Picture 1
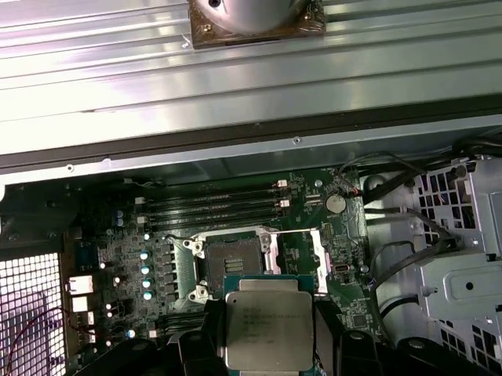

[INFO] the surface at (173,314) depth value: 32.1 cm
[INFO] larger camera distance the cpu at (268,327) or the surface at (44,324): the surface at (44,324)
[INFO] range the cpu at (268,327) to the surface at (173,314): 20.3 cm
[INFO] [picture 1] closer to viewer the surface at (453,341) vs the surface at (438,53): the surface at (453,341)
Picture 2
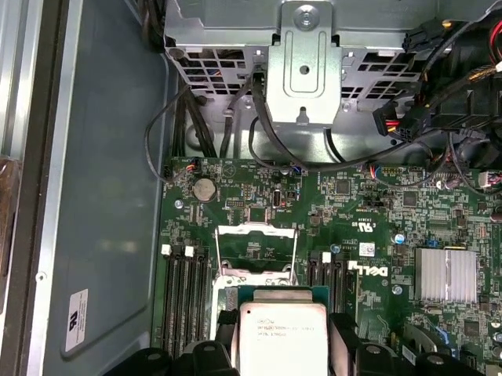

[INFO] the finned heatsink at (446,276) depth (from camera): 25.1 cm
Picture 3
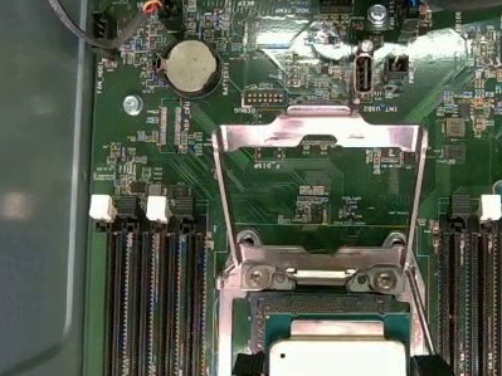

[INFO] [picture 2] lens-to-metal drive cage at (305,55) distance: 20.3 cm
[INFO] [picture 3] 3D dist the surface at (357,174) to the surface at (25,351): 12.7 cm
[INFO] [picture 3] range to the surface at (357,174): 18.4 cm
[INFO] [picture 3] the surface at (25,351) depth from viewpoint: 16.8 cm
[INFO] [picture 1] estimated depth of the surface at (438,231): 29.3 cm
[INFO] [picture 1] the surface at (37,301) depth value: 26.2 cm
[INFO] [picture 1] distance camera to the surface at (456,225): 27.5 cm
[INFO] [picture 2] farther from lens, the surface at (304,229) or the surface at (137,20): the surface at (304,229)
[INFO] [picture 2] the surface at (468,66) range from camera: 19.7 cm
